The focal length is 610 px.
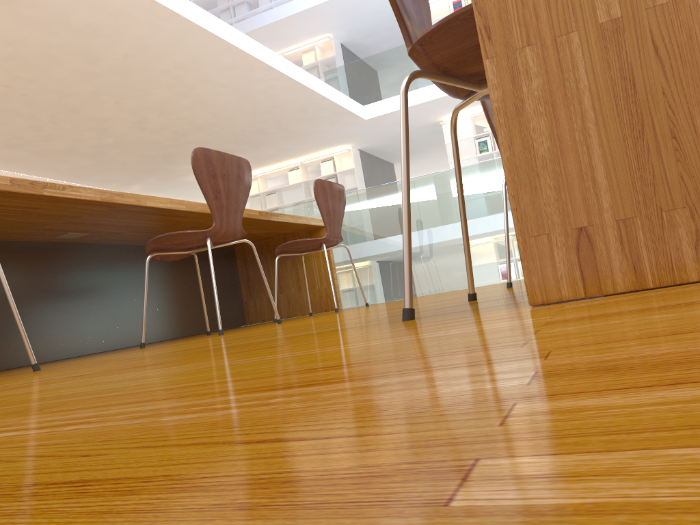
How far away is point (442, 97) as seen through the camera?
8.82 m

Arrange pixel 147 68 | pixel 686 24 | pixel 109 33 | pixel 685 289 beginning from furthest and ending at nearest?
pixel 147 68 > pixel 109 33 > pixel 686 24 > pixel 685 289

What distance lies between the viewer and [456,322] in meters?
0.60

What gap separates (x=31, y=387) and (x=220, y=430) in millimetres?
618

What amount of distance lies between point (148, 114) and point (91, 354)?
579 cm

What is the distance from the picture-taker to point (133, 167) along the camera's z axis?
9980 millimetres

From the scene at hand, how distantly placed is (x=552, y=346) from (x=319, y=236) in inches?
147

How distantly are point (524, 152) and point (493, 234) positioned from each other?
10.5ft

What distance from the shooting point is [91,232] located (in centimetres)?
282

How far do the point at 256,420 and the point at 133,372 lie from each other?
1.65ft

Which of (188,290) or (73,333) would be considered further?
(188,290)

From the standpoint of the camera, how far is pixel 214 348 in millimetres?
998

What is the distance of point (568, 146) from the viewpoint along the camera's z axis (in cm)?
61

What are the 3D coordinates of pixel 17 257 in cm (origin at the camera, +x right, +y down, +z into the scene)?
(-148, -2, 270)

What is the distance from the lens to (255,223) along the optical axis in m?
3.36

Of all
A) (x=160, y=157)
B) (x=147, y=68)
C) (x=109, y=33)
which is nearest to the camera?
(x=109, y=33)

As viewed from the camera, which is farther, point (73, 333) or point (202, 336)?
point (73, 333)

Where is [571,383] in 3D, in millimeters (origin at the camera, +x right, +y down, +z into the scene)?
(69, 38, 189)

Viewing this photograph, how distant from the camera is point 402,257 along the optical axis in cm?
395

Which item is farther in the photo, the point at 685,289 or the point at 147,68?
the point at 147,68

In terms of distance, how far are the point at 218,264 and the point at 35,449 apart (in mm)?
3899

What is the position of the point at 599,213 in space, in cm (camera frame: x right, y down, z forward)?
(25, -5, 60)

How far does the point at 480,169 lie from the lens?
3787 mm
